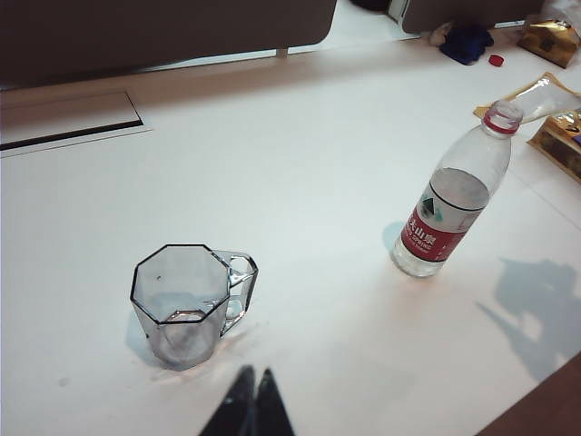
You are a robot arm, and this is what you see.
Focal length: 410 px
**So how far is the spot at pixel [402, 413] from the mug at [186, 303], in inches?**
The vector from the spot at pixel [402, 413] to the mug at [186, 303] has a length of 9.4 in.

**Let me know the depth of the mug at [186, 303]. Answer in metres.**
The mug at [186, 303] is at a depth of 0.424 m.

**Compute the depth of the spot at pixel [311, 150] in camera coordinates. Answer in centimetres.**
In camera coordinates, the spot at pixel [311, 150] has a depth of 65.4 cm.

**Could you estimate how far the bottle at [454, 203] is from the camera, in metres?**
The distance from the camera to the bottle at [454, 203] is 0.421 m.

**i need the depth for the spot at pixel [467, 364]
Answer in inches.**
Seen from the camera, the spot at pixel [467, 364] lies at a depth of 17.7 in.

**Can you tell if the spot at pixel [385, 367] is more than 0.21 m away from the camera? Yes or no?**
yes

